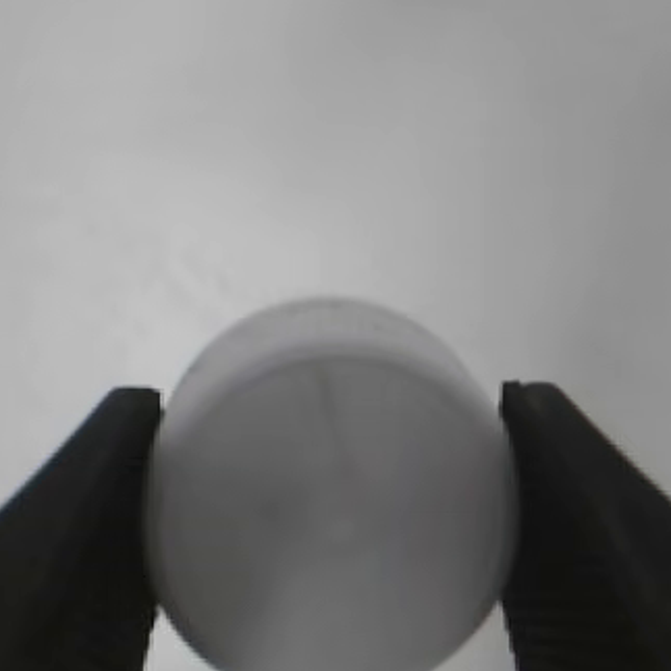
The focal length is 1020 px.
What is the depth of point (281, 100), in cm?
27.6
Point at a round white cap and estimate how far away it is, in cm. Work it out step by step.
Pixel: (331, 501)
Edge pixels: (146, 501), (514, 501)
Apparent size = 514 − 146 = 368 px
Real size ≈ 3.8 cm
Distance = focal length × real size ÷ apparent size = 1020 × 3.8 ÷ 368 = 10.5 cm
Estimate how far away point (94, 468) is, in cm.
9.6
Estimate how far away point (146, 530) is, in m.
0.104
